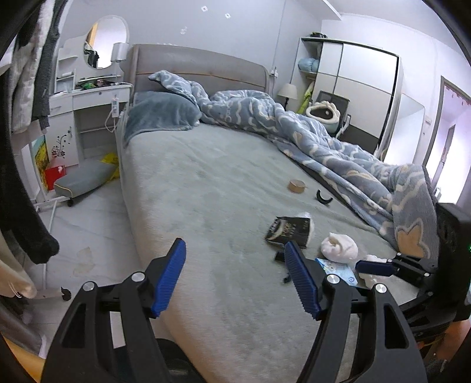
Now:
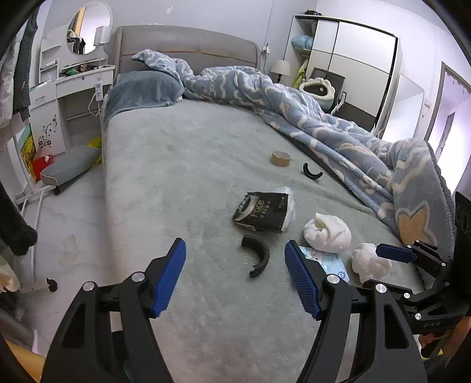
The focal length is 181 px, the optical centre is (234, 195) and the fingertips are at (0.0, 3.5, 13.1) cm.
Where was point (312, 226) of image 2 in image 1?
[327, 243]
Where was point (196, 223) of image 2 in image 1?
[237, 242]
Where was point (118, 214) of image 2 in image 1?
[161, 233]
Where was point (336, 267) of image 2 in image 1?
[347, 274]
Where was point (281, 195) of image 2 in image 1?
[304, 219]
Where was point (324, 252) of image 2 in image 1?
[337, 263]
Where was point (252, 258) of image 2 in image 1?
[283, 268]
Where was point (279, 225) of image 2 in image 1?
[304, 242]
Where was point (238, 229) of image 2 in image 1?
[270, 246]
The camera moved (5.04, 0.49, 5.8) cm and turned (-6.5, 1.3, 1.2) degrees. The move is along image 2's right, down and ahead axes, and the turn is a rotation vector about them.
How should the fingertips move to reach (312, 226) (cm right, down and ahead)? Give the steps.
Same point in image 1: (327, 243)
Lens distortion: too large to triangulate
Estimated depth ≈ 22.8 cm
Right of the camera ≈ 10.6 cm
Down from the camera ≈ 4.3 cm
Offset = (right, down, depth) - fingertips = (10.6, 4.3, 22.8) - (0.0, 3.5, 13.1) = (10.6, 0.8, 9.7) cm
Would the fingertips close on that exact spot? no
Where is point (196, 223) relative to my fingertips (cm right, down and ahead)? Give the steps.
Same point in image 1: (237, 242)
Lens distortion: small
With the camera's turn undone = (237, 242) rotated by (6.5, -1.3, -1.2) degrees = (234, 221)
Shift in x = 234 - 196 = 38 px
Pixels from centre = 234 - 234 = 0 px
Depth = (focal length · move right - pixels from centre · move ahead) / shift = (181 · 5.04 - 0 · 5.8) / 38 = (912.24 - 0) / 38 = 912.24 / 38 = 24.0 cm
Right of the camera ≈ -5.1 cm
Down from the camera ≈ 3.9 cm
Offset = (right, down, depth) - fingertips = (-5.1, 3.9, 24.0) - (0.0, 3.5, 13.1) = (-5.1, 0.4, 10.9) cm
Would the fingertips close on that exact spot? no
